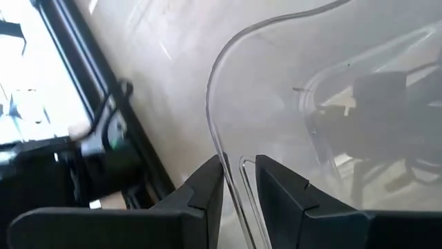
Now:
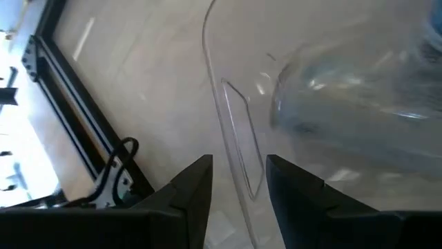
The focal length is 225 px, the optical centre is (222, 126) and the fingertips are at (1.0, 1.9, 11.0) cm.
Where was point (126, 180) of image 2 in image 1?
[119, 125]
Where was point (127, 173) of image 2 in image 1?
[121, 117]
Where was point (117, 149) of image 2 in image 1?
[112, 88]
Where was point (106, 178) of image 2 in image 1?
[99, 119]
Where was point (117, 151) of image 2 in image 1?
[112, 90]
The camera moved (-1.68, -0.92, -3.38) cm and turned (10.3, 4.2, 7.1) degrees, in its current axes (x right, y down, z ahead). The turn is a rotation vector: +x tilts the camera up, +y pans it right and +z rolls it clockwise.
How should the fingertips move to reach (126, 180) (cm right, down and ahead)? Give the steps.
In image 1: (119, 125)
Lens distortion: small
With the camera's turn undone = (119, 125) rotated by (-10.3, -4.2, -7.1) degrees = (99, 181)
Parallax in x = 99 - 126 = -27 px
Pixels from centre = 99 - 222 = -123 px
Depth = (focal length * move right - pixels from centre * move ahead) / parallax = (225 * (-1.68) - (-123) * (-3.38)) / (-27) = (-378 - 415.74) / (-27) = -793.74 / (-27) = 29.4 cm
Right of the camera ~ -12.8 cm
Down from the camera ~ 7.1 cm
From the fingertips = (right, down, depth) - fingertips = (-12.8, 7.1, 29.4) - (1.0, 1.9, 11.0) = (-13.8, 5.2, 18.4) cm
If I closed now, would that point be between the fingertips? no
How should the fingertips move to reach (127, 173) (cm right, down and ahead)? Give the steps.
In image 1: (121, 117)
Lens distortion: small
With the camera's turn undone = (121, 117) rotated by (-10.3, -4.2, -7.1) degrees = (101, 172)
Parallax in x = 101 - 127 = -26 px
Pixels from centre = 101 - 222 = -121 px
Depth = (focal length * move right - pixels from centre * move ahead) / parallax = (225 * (-1.68) - (-121) * (-3.38)) / (-26) = (-378 - 408.98) / (-26) = -786.98 / (-26) = 30.3 cm
Right of the camera = (x - centre x) * depth / focal length = (127 - 222) * 30.3 / 225 = -12.8 cm
Down from the camera = (y - centre y) * depth / focal length = (173 - 126) * 30.3 / 225 = 6.3 cm
From the fingertips = (right, down, depth) - fingertips = (-12.8, 6.3, 30.3) - (1.0, 1.9, 11.0) = (-13.8, 4.4, 19.3) cm
If I closed now, would that point be between the fingertips? no
